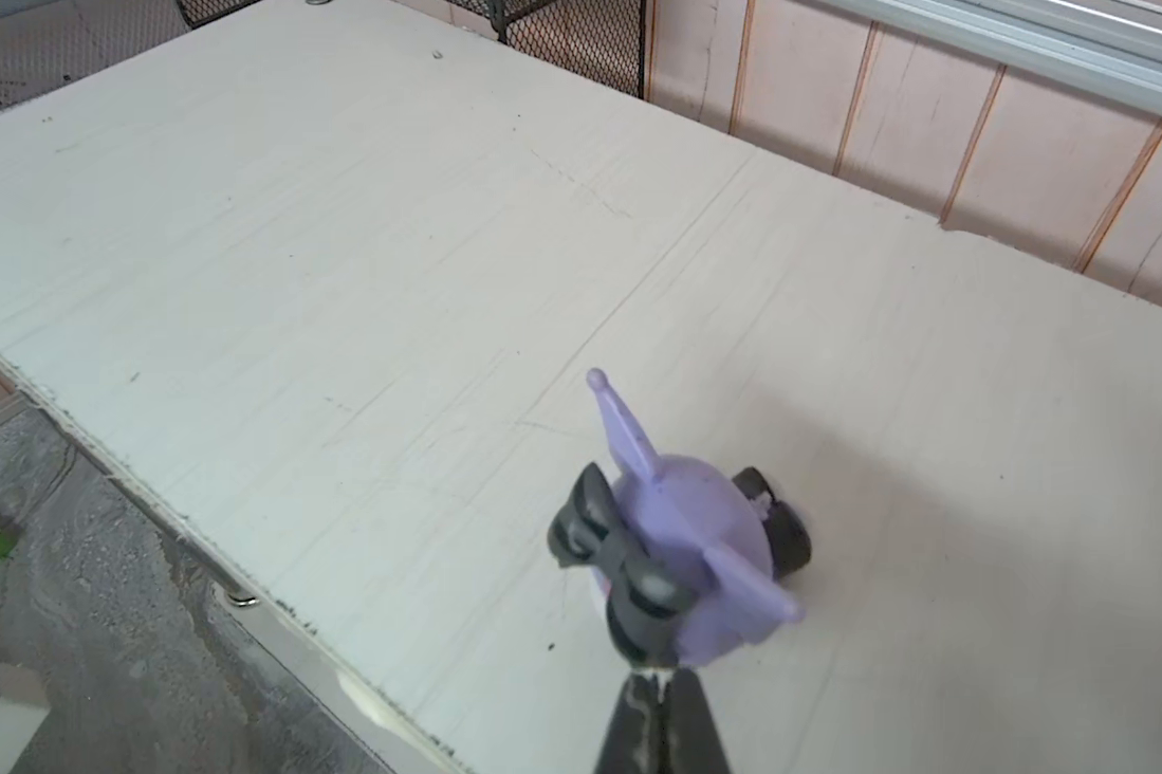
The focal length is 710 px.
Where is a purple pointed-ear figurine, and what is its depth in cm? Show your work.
Pixel: (690, 544)
Edges: (574, 490), (783, 623)
Span in pixels = sqrt((783 - 574)^2 + (623 - 490)^2) = 248 px
Real span: about 4.1 cm
Distance from the camera = focal length * real span / span in pixels = 710 * 4.1 / 248 = 11.7 cm
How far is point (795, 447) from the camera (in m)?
0.18
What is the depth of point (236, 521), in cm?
16.0
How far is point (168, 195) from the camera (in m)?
0.23
